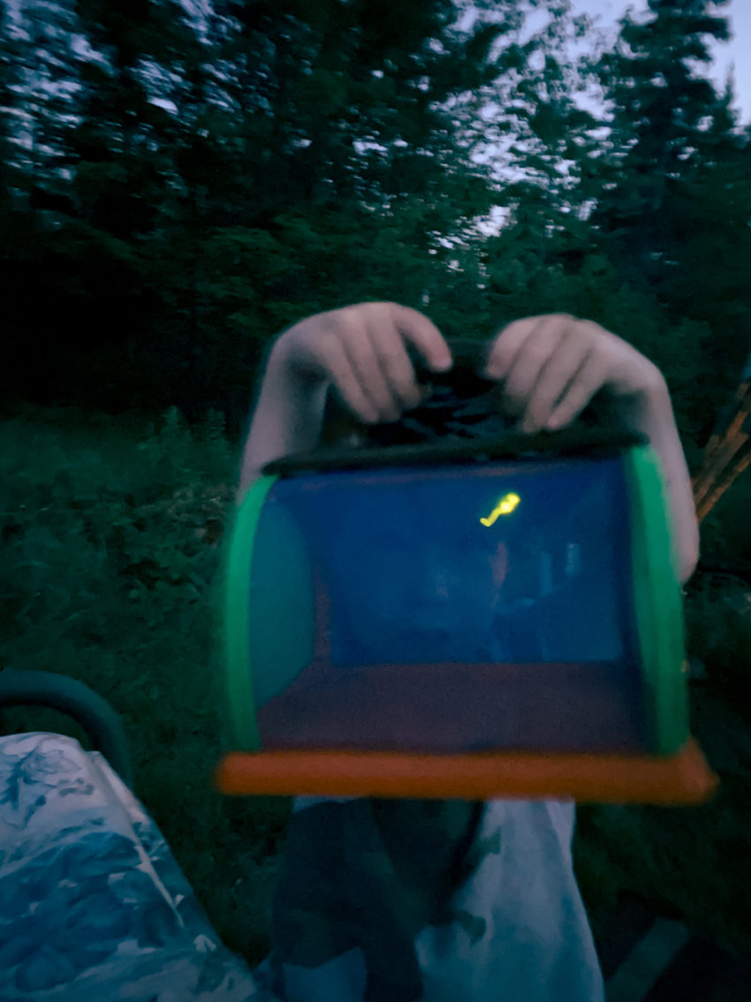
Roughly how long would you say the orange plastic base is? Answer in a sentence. It's 19 centimetres long.
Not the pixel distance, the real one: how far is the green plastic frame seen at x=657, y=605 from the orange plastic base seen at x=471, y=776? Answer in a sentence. That's roughly 9 centimetres.
